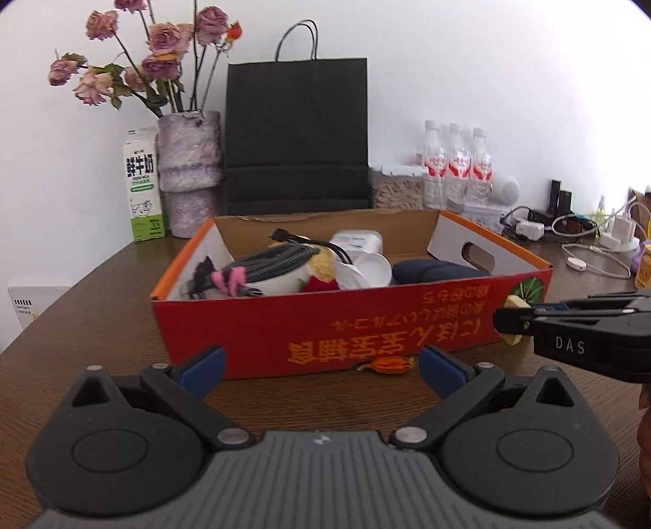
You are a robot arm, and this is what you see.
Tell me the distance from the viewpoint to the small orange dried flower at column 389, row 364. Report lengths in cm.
About 21.1 cm.
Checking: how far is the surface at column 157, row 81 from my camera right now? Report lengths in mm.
About 402 mm.
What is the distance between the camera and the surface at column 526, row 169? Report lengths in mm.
About 631 mm.
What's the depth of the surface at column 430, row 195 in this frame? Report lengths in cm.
About 52.9 cm.
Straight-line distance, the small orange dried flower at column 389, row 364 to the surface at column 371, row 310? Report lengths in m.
About 0.048 m.
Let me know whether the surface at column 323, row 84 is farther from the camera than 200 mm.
Yes.
